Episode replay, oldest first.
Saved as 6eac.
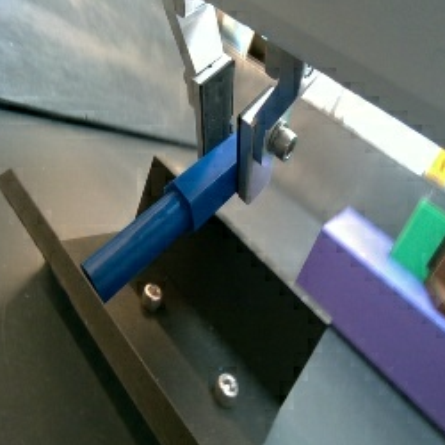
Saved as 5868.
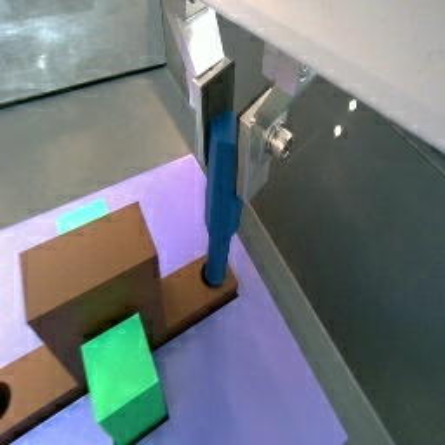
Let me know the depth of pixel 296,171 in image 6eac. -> 54.8 centimeters
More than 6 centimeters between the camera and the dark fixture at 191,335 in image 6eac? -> Yes
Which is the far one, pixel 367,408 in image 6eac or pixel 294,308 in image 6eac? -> Pixel 367,408 in image 6eac
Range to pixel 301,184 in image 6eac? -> 54.3 centimeters
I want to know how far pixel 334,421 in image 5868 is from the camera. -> 17.7 centimeters
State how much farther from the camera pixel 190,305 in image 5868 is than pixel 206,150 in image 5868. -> 5.1 centimeters
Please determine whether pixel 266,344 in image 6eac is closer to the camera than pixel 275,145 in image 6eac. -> No
